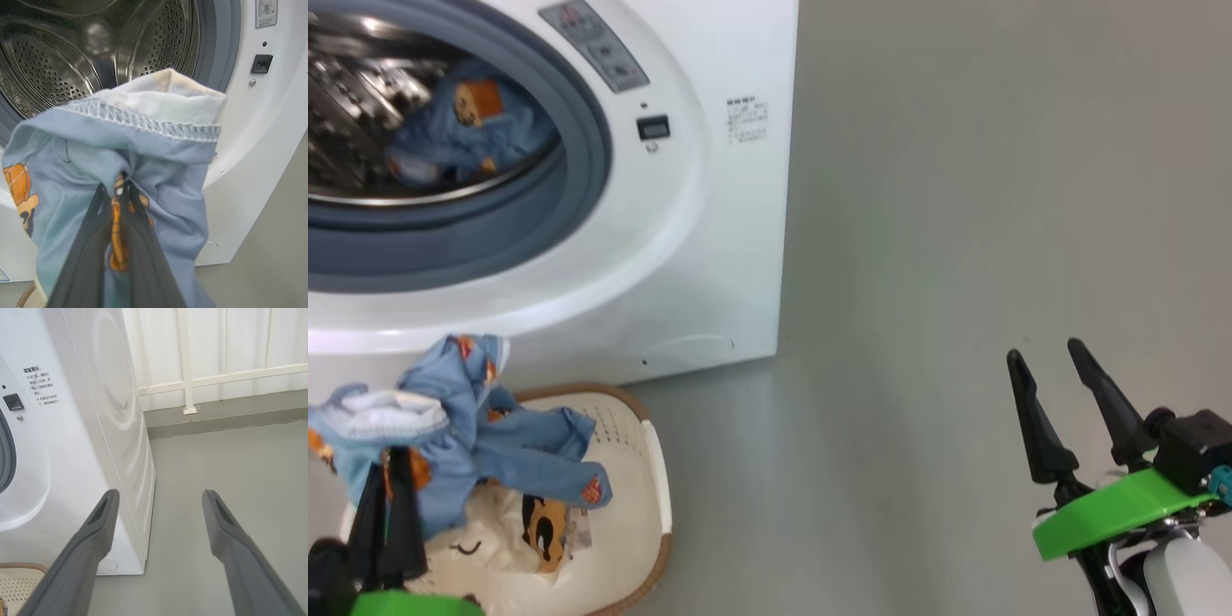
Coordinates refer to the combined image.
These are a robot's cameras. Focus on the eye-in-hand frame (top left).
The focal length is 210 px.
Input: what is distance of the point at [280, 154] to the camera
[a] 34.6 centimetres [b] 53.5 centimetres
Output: a
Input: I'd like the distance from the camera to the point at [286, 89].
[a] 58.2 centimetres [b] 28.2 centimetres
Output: b
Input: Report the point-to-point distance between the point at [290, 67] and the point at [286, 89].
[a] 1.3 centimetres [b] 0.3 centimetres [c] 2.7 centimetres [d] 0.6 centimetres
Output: c
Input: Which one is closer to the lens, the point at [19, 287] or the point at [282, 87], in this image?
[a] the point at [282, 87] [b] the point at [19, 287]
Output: a
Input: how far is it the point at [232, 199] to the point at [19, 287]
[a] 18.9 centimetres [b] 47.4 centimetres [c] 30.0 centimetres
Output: b
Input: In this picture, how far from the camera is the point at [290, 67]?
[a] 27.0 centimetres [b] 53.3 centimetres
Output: a
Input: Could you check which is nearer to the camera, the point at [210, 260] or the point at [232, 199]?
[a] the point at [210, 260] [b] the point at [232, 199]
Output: b
